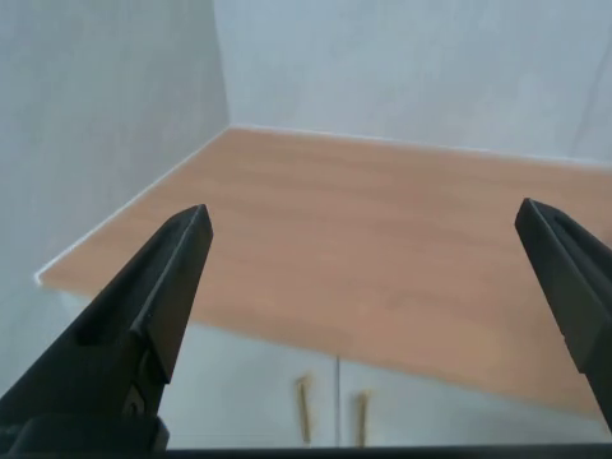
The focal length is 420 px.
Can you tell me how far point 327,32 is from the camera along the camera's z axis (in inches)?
32.11

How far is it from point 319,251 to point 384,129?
408mm

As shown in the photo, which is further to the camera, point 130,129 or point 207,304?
point 130,129

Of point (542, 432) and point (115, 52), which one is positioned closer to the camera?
point (542, 432)

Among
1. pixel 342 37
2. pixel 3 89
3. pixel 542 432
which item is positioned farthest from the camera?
pixel 342 37

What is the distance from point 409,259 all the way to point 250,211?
283 mm

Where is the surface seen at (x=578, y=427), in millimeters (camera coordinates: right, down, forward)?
(273, 199, 385)

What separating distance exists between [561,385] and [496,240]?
249 millimetres

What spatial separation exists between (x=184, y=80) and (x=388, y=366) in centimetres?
68.8

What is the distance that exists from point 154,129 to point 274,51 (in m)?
0.301

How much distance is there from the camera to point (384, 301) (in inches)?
20.37

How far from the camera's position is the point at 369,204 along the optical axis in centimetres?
70.0

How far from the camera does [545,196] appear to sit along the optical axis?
68.1cm

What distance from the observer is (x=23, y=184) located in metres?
0.569

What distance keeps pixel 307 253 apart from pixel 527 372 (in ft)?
1.055

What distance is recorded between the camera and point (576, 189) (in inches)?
27.81

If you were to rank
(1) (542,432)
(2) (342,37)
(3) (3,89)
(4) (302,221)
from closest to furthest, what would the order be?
(1) (542,432), (3) (3,89), (4) (302,221), (2) (342,37)

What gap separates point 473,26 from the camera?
717mm

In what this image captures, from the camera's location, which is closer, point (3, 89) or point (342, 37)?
point (3, 89)

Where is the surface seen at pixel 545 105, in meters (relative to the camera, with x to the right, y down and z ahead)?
(0.457, -0.238, 0.749)

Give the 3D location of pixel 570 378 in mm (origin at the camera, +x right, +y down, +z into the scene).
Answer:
(280, 157, 408)

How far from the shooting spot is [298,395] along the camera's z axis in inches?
20.93

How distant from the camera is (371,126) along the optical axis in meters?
0.896
